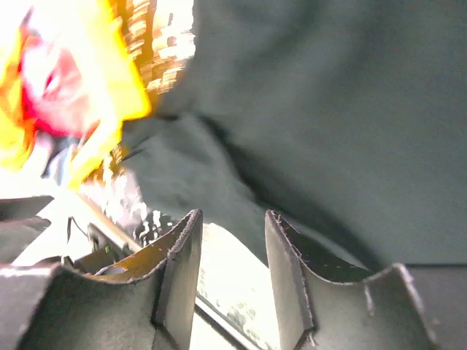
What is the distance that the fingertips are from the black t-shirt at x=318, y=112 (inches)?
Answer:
roughly 4.6 inches
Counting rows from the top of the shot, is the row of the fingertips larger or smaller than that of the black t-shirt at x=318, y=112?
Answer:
The row number is larger for the fingertips.
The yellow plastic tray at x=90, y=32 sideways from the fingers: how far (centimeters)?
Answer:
16.3 centimeters left to line up with the yellow plastic tray at x=90, y=32.
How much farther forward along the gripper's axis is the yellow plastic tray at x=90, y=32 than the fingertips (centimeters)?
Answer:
About 25.2 centimeters, forward only.
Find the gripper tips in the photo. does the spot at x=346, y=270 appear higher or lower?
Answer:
In the photo, the spot at x=346, y=270 appears lower than the gripper tips.
